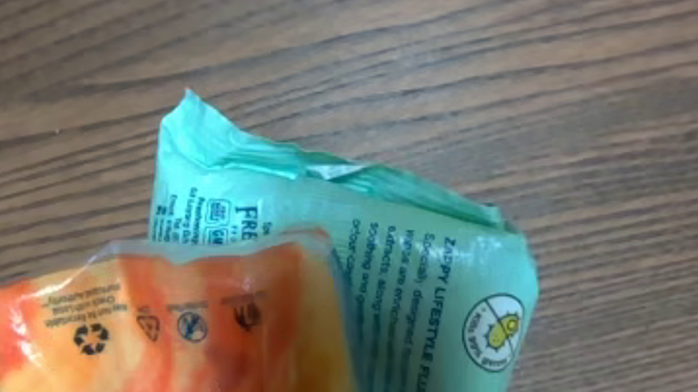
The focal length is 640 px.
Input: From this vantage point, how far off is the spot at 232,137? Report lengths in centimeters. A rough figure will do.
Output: roughly 12 centimeters
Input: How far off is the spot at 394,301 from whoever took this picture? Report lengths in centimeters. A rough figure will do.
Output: roughly 10 centimeters
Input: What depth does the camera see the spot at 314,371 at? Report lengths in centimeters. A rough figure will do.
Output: roughly 8 centimeters
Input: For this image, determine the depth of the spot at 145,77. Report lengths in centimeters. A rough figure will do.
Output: roughly 22 centimeters
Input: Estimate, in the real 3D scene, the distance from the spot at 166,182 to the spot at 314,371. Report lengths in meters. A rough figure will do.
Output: roughly 0.05 meters
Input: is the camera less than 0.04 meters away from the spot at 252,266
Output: no
